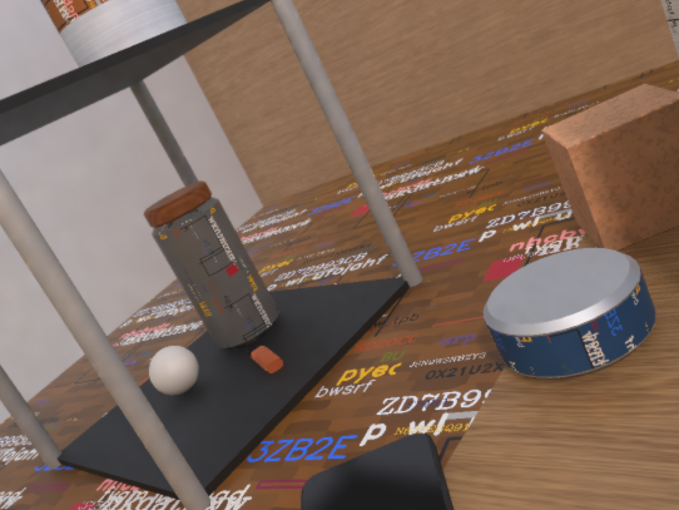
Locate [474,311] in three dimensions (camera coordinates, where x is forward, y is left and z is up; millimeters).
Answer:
(469, -92, -39)

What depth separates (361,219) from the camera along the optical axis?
80.5 centimetres

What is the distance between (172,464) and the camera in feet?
1.26

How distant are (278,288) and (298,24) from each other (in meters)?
0.30

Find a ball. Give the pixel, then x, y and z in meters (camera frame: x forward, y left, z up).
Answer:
(173,370), at (0.532, 0.131, -0.091)

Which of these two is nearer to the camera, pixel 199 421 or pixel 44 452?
pixel 199 421

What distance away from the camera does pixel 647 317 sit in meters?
0.35

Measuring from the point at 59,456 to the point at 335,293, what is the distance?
0.27m

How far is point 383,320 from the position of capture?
0.52 metres

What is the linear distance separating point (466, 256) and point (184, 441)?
0.27m

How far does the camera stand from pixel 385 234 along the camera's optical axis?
0.54m

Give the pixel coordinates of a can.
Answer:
[570,313]

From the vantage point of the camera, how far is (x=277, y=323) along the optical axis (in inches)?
23.61

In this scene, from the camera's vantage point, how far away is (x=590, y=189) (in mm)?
439

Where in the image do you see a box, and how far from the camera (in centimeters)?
(634, 166), 43.3 centimeters

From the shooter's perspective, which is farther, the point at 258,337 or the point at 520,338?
the point at 258,337

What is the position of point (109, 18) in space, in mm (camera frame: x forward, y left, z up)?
(463, 158, 163)

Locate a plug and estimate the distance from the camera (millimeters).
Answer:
(266,359), 517 millimeters

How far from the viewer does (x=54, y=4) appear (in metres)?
0.47

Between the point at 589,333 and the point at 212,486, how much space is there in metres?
0.23

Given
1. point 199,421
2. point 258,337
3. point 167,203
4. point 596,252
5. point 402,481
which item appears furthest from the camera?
point 258,337
